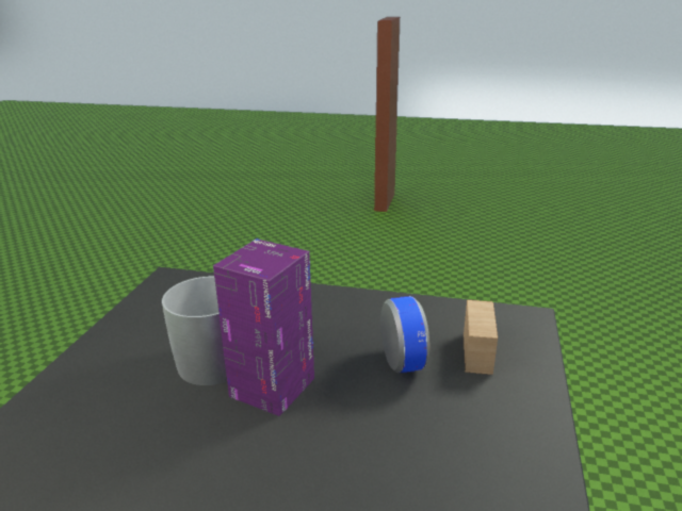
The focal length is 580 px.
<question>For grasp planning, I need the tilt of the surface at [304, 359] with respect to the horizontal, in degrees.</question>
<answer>90</answer>
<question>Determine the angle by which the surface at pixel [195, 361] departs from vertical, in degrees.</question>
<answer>4</answer>
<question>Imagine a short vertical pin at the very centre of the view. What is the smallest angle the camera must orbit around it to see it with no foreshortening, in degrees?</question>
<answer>26</answer>
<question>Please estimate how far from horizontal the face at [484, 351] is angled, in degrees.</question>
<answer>90</answer>
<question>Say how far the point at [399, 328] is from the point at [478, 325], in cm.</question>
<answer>10.5</answer>
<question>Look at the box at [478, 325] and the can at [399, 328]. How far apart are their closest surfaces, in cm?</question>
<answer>4.9</answer>
